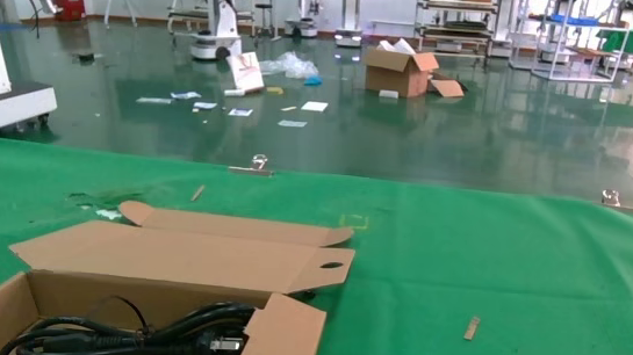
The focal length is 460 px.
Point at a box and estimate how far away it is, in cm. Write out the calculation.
Position in the image: (401, 72)
Opposite edges: (366, 70), (427, 76)
Size in pixels = sqrt((427 - 366)**2 + (76 - 70)**2) = 61 px
Real size ~ 56.8 cm
Distance from the camera = focal length * real size / size in pixels = 460 * 56.8 / 61 = 428.3 cm
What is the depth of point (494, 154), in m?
3.155
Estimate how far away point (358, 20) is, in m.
6.007
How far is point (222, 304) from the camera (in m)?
0.381
